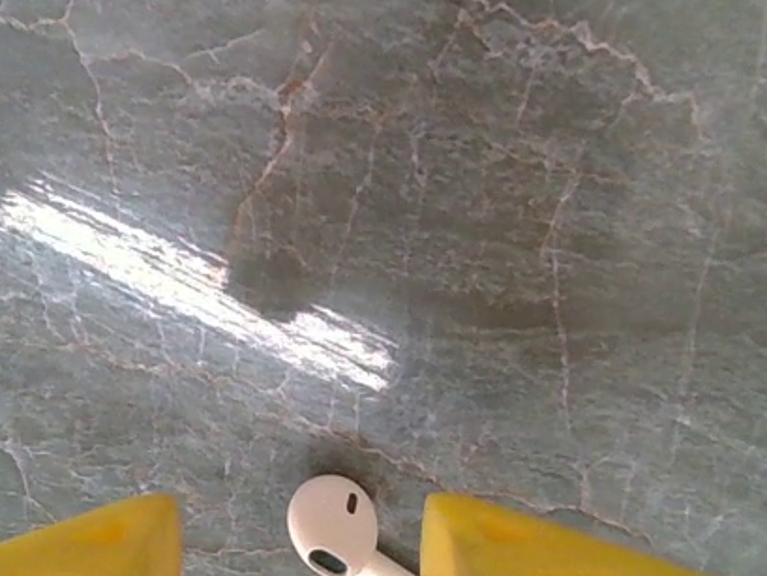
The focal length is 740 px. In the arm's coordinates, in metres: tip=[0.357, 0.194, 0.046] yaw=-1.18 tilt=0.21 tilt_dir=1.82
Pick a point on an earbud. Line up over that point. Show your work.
Earbud: pixel (330, 513)
Spot straight below the gripper: (336, 404)
Error right in the picture ≈ 0.001 m
Error up in the picture ≈ -0.017 m
Picture right, in the arm's axes = (cos(yaw), sin(yaw)) = (cos(-1.18), sin(-1.18)) = (0.381, -0.925)
Picture up, in the arm's axes = (-sin(yaw), cos(yaw)) = (0.925, 0.381)
Move = error right · picture right + error up · picture up = 0.001 · (0.381, -0.925) + (-0.017) · (0.925, 0.381) = (-0.015, -0.007) m
New position = tip + move = (0.357, 0.194) + (-0.015, -0.007) = (0.342, 0.187) m
Distance to move = √((-0.015)² + (-0.007)²) = 0.017 m
Lined up to begin with (within 0.02 m)? 0.017 < 0.02, so yes
